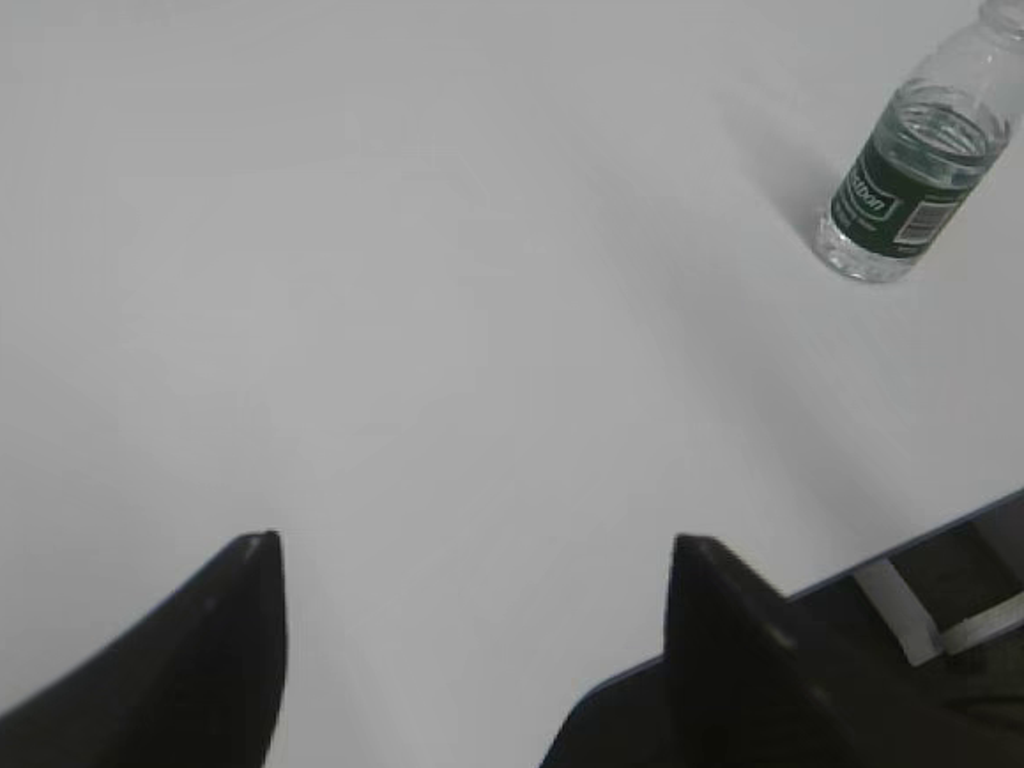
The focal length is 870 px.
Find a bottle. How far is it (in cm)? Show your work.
Location: (908, 192)
Opposite edges: (894, 94), (990, 169)
Apparent size = sqrt((990 - 894)**2 + (169 - 94)**2) = 122 px
Real size ~ 5.9 cm
Distance = focal length * real size / apparent size = 870 * 5.9 / 122 = 42.1 cm
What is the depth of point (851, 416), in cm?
45.3
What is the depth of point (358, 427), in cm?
42.2
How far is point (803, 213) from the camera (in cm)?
54.8
